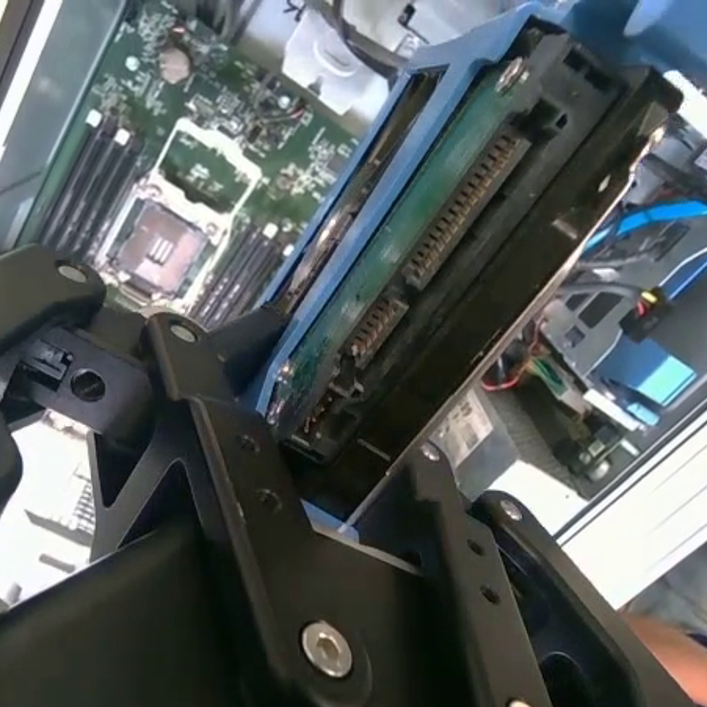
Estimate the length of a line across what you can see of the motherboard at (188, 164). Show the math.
Real size ≈ 19.2 cm
Endpoints: (114, 287), (251, 62)
Size in the image = sqrt((251 - 114)^2 + (287 - 62)^2) = 263 px
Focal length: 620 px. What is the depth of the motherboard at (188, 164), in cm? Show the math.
Distance = focal length * real size / size in the image = 620 * 19.2 / 263 = 45.3 cm
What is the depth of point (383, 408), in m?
0.115
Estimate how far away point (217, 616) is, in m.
0.071
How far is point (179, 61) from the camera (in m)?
0.409
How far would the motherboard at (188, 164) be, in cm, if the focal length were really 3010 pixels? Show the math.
Distance = focal length * real size / size in the image = 3010 * 19.2 / 263 = 219.7 cm
